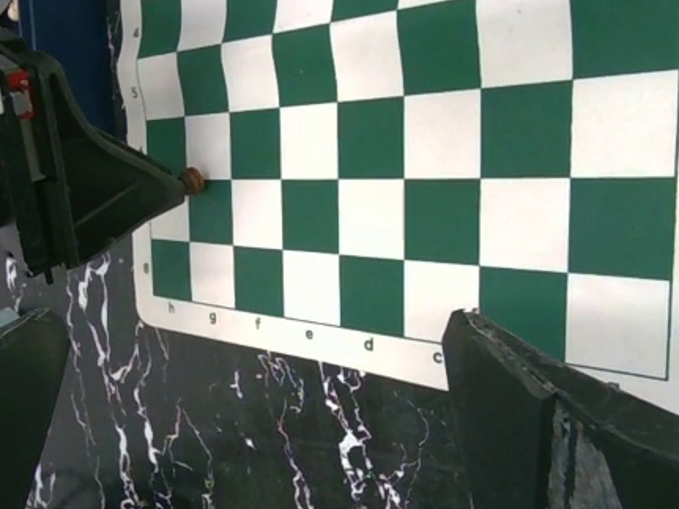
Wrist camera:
Prompt: Guess how far the point at column 106, row 331 is from the lens.
Response: About 47.2 centimeters.

Prompt: camera to the point at column 653, row 356 distance pls
Response: About 26.0 centimeters.

Prompt: how about the point at column 328, row 404, is it farther than 70 centimeters from the camera
Yes or no?
Response: No.

Prompt: Tell me the distance from the viewpoint to the point at column 158, row 442.
Response: About 45.2 centimeters.

